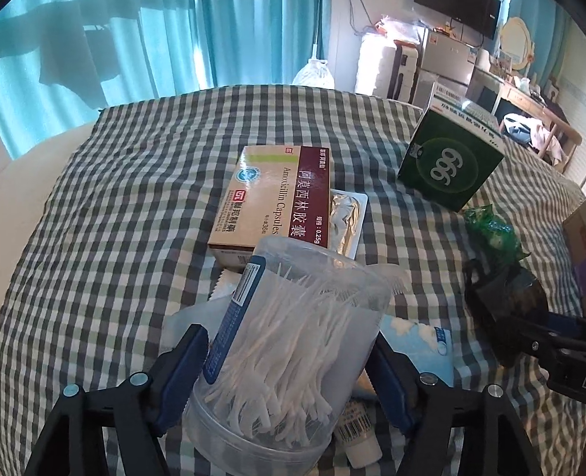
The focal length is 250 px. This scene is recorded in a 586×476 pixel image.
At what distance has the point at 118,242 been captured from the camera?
7.26 inches

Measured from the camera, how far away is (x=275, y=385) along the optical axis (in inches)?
3.12

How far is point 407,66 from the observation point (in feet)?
3.786

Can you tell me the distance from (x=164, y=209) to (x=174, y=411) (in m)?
0.178

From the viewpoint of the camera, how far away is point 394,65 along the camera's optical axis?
45.82 inches

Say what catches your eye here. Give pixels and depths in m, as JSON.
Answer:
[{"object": "foil sheet", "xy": [346, 219], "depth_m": 0.203}, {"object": "small white tube", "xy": [359, 438], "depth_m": 0.105}, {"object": "blue-and-white pack", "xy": [425, 343], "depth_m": 0.129}, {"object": "checked cloth", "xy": [119, 211], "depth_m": 0.201}, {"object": "capsule box", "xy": [276, 202], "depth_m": 0.167}, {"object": "green box", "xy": [449, 161], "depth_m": 0.185}]

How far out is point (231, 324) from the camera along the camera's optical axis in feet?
0.310

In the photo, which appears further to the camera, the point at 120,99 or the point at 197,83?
the point at 197,83

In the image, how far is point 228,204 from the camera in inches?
6.62

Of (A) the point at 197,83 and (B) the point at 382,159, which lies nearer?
(B) the point at 382,159

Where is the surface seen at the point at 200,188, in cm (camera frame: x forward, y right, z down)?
(21.5, -8.2, -4.6)

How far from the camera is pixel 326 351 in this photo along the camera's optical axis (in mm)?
86

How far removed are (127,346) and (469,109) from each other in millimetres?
337

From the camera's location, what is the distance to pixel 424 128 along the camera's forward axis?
17.6 cm

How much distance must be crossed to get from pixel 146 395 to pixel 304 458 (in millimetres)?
61

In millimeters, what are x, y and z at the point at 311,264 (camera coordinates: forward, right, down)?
(103, 8, 11)

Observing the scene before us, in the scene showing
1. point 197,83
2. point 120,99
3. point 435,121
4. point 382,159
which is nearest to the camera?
point 435,121

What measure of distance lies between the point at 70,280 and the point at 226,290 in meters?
0.156
